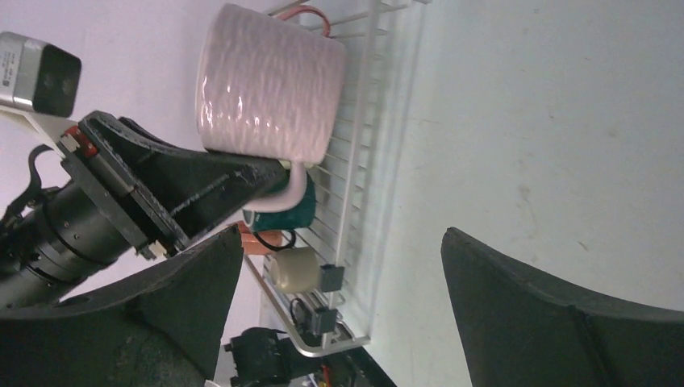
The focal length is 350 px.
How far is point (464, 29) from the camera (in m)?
0.320
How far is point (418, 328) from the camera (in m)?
0.380
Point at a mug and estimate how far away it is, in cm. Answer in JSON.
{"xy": [295, 269], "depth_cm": 46.9}
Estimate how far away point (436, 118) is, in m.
0.352
